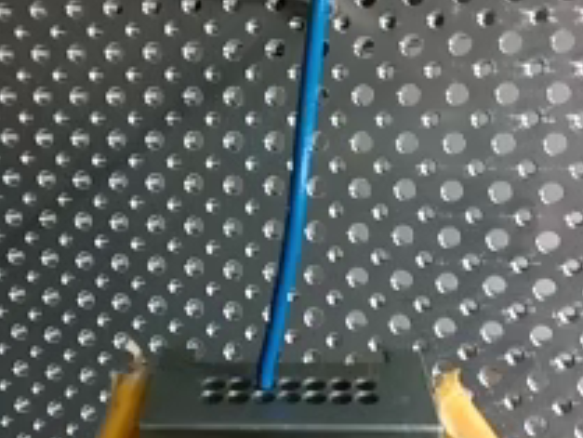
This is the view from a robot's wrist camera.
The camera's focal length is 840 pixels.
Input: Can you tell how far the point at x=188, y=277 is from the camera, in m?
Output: Roughly 0.403 m from the viewpoint.
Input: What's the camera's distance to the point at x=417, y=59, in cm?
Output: Its depth is about 36.1 cm.
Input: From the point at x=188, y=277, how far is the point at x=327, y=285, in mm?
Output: approx 70 mm
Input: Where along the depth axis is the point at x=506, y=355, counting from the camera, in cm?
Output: I'd estimate 36.2 cm.
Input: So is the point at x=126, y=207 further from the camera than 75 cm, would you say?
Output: No.
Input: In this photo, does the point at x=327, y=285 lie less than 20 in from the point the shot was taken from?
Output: Yes.
